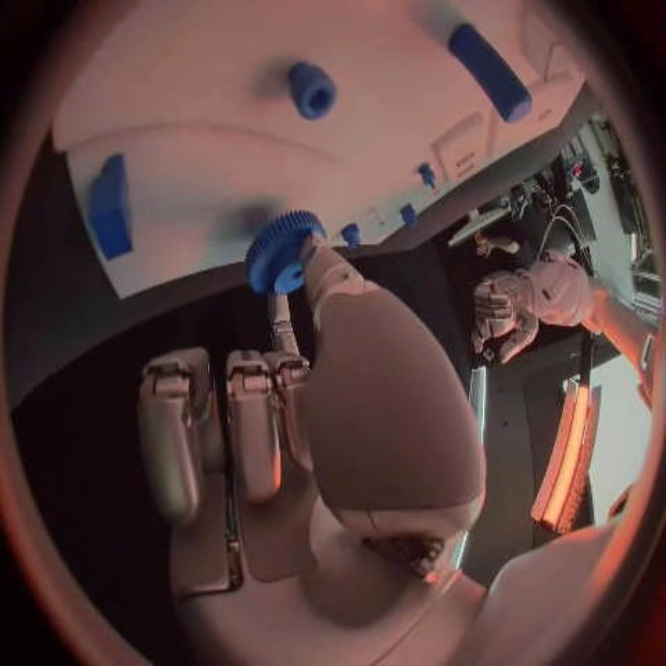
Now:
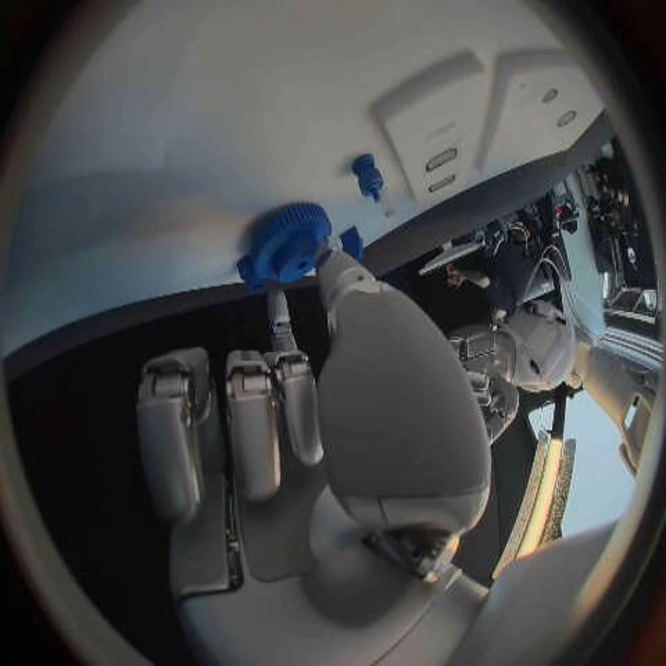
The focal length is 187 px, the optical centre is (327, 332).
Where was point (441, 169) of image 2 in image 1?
[465, 163]
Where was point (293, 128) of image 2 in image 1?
[401, 155]
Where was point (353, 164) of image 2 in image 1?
[419, 168]
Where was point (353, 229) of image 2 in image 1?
[410, 206]
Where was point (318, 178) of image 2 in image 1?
[402, 177]
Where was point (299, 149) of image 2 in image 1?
[399, 164]
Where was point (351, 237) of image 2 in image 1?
[409, 211]
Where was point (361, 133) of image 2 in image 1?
[426, 154]
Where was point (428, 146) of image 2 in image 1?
[458, 155]
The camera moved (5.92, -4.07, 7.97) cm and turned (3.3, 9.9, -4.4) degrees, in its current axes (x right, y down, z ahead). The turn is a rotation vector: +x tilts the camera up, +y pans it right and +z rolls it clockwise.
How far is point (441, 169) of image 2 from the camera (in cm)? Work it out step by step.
Match in image 1: (465, 163)
Lens distortion: too large to triangulate
Depth by eye ≈ 9.8 cm
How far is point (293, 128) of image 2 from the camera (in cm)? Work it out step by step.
Match in image 1: (401, 155)
Lens distortion: too large to triangulate
Depth by eye ≈ 5.5 cm
